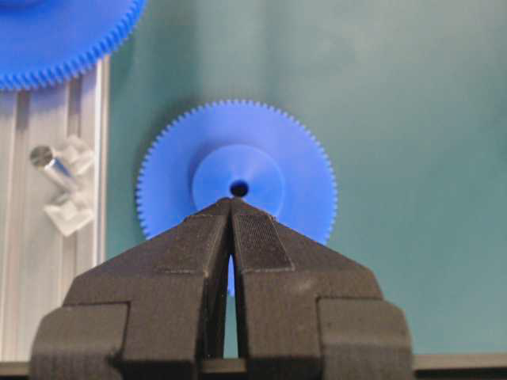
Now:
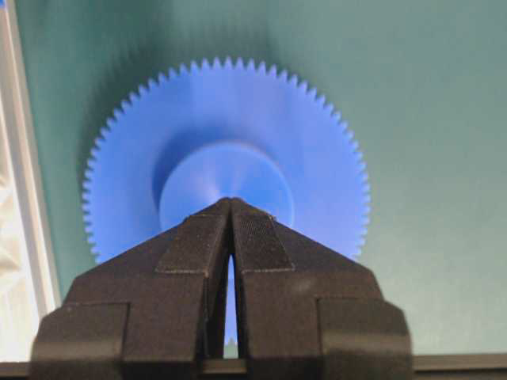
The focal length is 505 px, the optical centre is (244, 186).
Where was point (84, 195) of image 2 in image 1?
[138, 182]
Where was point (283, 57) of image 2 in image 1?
[277, 107]
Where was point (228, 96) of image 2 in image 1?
[241, 122]
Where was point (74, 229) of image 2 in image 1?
[124, 214]
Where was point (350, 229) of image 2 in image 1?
[326, 212]
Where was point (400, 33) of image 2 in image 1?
[351, 96]
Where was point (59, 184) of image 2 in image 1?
[117, 182]
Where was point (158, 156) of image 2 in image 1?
[192, 157]
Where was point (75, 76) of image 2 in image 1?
[139, 112]
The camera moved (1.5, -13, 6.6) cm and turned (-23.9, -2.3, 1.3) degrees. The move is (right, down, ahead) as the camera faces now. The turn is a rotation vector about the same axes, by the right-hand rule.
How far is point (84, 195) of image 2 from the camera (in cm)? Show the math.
Match in image 1: (138, 182)
Lens distortion: small
With the camera's turn undone = (138, 182) rotated by (23.9, 2.3, -1.3) degrees = (148, -39)
Parallax in y = -39 - 195 = -234 px
Pixels from centre = -39 - 186 = -225 px
Depth = (focal length * move down - pixels from centre * move ahead) / parallax = (505 * (-13) - (-225) * 6.6) / (-234) = (-6565 - (-1485)) / (-234) = -5080 / (-234) = 21.7 cm
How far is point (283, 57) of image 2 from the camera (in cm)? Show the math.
Match in image 1: (277, 107)
Lens distortion: small
With the camera's turn undone = (277, 107) rotated by (23.9, 2.3, -1.3) degrees = (301, -141)
Parallax in y = -141 - 57 = -198 px
Pixels from centre = -141 - 186 = -327 px
Depth = (focal length * move down - pixels from centre * move ahead) / parallax = (505 * (-13) - (-327) * 6.6) / (-198) = (-6565 - (-2158.2)) / (-198) = -4406.8 / (-198) = 22.3 cm
